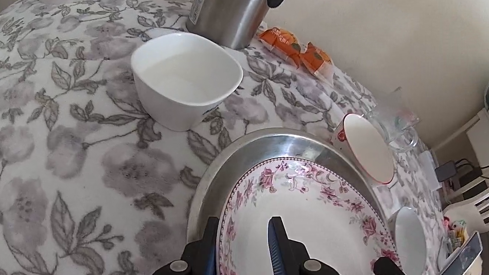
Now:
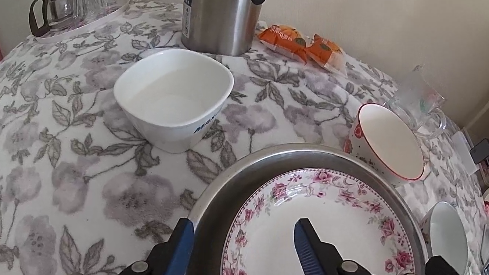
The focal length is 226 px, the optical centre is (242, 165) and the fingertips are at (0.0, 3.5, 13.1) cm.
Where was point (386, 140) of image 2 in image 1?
[365, 147]
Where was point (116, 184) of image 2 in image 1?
[117, 153]
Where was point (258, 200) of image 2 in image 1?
[248, 183]
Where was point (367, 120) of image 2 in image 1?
[351, 127]
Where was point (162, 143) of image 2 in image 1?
[166, 120]
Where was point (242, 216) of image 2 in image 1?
[234, 199]
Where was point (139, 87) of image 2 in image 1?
[152, 62]
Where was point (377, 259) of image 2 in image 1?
[363, 258]
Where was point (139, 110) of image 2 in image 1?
[154, 83]
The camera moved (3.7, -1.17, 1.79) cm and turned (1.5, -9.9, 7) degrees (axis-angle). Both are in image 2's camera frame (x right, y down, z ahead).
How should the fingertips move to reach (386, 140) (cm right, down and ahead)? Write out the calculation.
Match in image 1: (365, 147)
Lens distortion: too large to triangulate
Depth ~ 28.0 cm
Right of the camera ~ 21.0 cm
Down from the camera ~ -3.6 cm
Offset = (right, down, depth) - fingertips = (21.0, -3.6, 28.0) - (0.0, 3.5, 13.1) = (21.0, -7.1, 14.9) cm
Would closing now pinch that exact spot? no
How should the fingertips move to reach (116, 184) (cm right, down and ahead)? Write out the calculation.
Match in image 1: (117, 153)
Lens distortion: large, but it has little effect on this depth
Without the rotation = (117, 153) rotated by (-1.5, 9.9, -7) degrees = (164, 172)
Parallax in x = 164 - 116 = 48 px
Pixels from centre = 164 - 242 = -78 px
Depth = (focal length * move right - pixels from centre * move ahead) / parallax = (226 * 3.7 - (-78) * 1.79) / 48 = (836.2 - (-139.62)) / 48 = 975.82 / 48 = 20.3 cm
Right of the camera ~ -12.7 cm
Down from the camera ~ 1.9 cm
Offset = (right, down, depth) - fingertips = (-12.7, 1.9, 20.3) - (0.0, 3.5, 13.1) = (-12.7, -1.6, 7.2) cm
Would closing now pinch that exact spot? no
